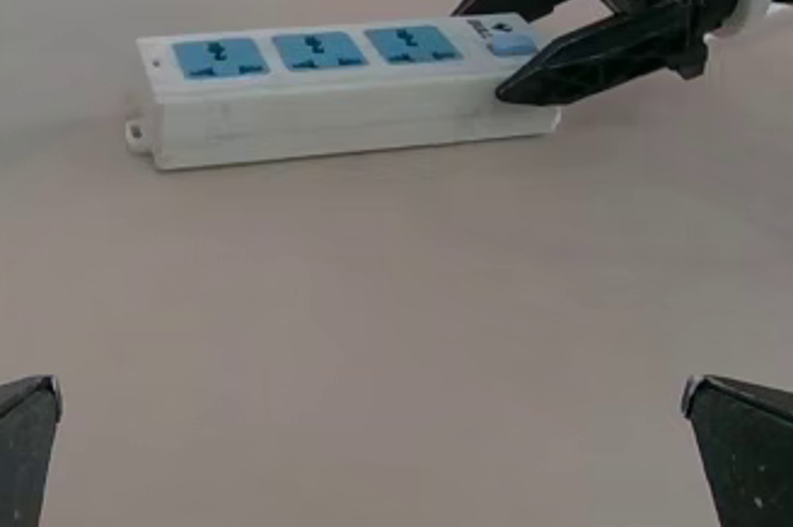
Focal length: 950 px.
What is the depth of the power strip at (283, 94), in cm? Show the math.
Physical span ≈ 14.5 cm
Endpoints: (143, 104), (503, 79)
Span in the image = √((503 - 143)² + (104 - 79)²) = 361 px
Distance = focal length · physical span / span in the image = 950 · 14.5 / 361 = 38.2 cm
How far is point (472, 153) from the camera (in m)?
0.40
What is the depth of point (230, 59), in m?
0.38
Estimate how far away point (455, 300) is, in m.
0.33
